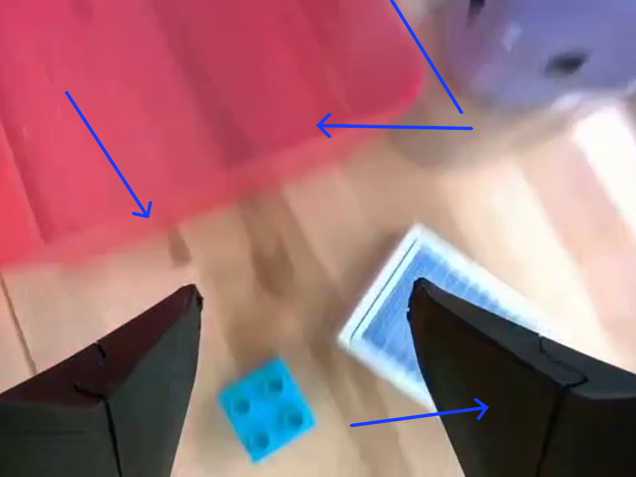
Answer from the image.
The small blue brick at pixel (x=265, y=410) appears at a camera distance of 18 cm.
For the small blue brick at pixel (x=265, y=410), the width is 3 cm.
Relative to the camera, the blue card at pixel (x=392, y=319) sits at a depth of 19 cm.
